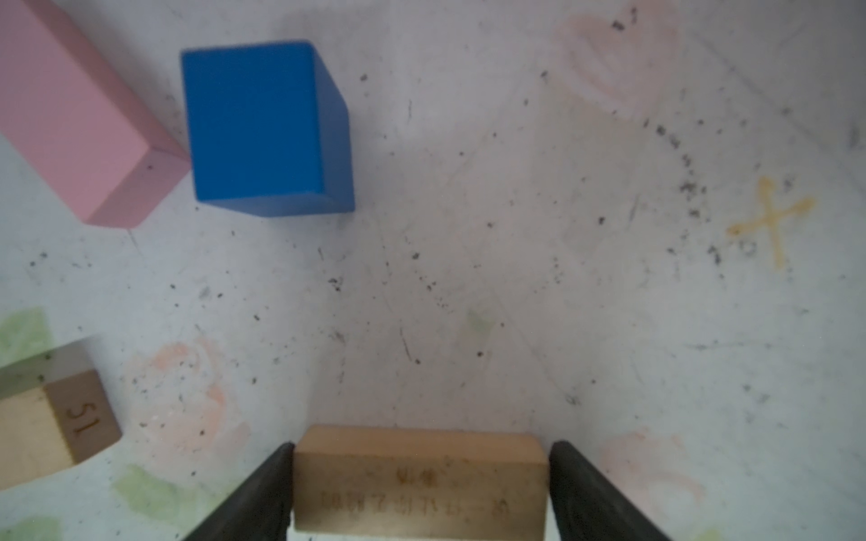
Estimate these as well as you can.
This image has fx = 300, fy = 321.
In a photo editor, should I drag the pink brick located at (76, 122) right or left to bring it horizontally closer to the blue block located at (266, 106)?
[A] left
[B] right
B
Seen through the back of a slide of this image, which side holds the pink brick located at (76, 122), right or left?
[A] left
[B] right
B
